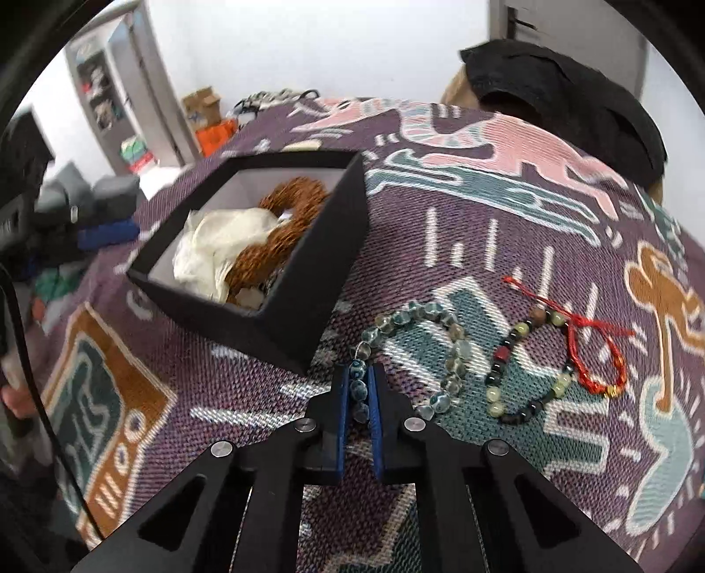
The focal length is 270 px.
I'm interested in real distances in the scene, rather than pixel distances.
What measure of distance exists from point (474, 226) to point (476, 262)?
0.115 feet

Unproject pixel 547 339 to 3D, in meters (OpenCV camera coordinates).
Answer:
(0.109, 0.021, 0.127)

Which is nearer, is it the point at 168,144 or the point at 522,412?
the point at 522,412

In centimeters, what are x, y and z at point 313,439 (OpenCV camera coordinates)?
(-1.3, 4.0, 7.2)

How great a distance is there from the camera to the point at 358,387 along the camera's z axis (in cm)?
11.8

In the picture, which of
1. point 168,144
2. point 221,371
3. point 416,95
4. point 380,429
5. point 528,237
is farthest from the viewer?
point 168,144

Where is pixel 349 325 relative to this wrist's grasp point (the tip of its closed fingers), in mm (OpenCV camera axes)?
(-5, -25, 16)

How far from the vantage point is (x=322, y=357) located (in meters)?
0.137

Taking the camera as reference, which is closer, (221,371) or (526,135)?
(221,371)

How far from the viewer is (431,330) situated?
139 millimetres

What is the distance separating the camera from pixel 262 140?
0.304 metres

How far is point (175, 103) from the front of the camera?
4.900 feet

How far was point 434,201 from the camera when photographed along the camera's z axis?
0.646ft

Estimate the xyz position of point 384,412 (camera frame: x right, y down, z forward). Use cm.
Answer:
(0.9, 3.5, 8.3)

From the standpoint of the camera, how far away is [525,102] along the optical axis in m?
0.309

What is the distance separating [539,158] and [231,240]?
1.081 ft

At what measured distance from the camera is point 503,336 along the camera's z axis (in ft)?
0.433

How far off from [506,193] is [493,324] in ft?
0.446

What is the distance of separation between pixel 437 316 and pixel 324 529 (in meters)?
0.121

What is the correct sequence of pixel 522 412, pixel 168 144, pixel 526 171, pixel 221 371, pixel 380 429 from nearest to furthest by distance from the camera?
pixel 380 429 < pixel 522 412 < pixel 221 371 < pixel 526 171 < pixel 168 144

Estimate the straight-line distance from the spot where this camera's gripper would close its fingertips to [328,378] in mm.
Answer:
15

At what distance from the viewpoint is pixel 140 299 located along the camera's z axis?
6.86 inches

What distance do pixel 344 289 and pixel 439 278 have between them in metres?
0.056

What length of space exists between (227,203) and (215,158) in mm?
199

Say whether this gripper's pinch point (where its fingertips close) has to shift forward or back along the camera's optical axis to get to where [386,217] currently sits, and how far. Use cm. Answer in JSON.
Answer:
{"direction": "forward", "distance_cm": 6.1}

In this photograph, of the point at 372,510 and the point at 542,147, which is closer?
the point at 372,510

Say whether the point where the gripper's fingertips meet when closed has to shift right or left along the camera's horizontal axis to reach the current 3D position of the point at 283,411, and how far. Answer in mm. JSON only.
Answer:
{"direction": "left", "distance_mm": 37}
